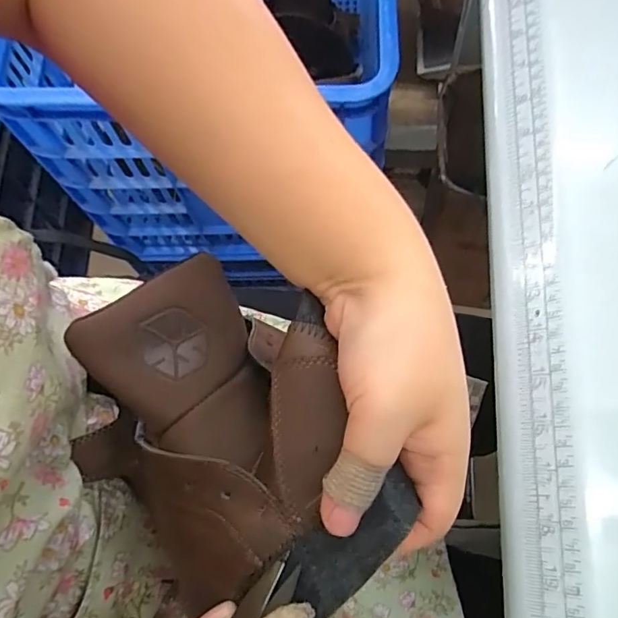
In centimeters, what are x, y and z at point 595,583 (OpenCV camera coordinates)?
(13.5, 13.0, 20.7)

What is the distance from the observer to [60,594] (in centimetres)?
28.1

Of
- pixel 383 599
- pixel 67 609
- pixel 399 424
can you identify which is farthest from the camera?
pixel 383 599

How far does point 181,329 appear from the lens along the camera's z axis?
0.848ft

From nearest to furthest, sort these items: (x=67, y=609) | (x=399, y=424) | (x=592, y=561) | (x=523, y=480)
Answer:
(x=399, y=424)
(x=592, y=561)
(x=523, y=480)
(x=67, y=609)

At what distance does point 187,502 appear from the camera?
9.11 inches

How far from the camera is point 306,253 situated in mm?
223

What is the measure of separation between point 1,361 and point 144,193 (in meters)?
0.493

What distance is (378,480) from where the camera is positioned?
192 millimetres

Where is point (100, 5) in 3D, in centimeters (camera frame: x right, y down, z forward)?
(-7.5, -11.1, 21.7)

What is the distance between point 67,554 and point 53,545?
0.038 feet

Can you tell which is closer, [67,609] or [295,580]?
[295,580]

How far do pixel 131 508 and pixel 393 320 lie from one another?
0.228m

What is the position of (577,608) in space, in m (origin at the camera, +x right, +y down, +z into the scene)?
(0.127, 0.141, 0.206)

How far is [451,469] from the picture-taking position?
19.7 centimetres

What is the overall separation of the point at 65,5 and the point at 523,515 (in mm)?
300

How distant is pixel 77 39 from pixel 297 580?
0.775 feet

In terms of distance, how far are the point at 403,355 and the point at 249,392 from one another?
0.111 meters

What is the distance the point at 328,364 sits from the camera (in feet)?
0.735

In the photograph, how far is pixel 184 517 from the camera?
0.767ft

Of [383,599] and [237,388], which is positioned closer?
[237,388]

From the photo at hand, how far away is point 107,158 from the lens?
60.3cm

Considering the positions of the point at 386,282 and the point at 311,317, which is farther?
the point at 311,317
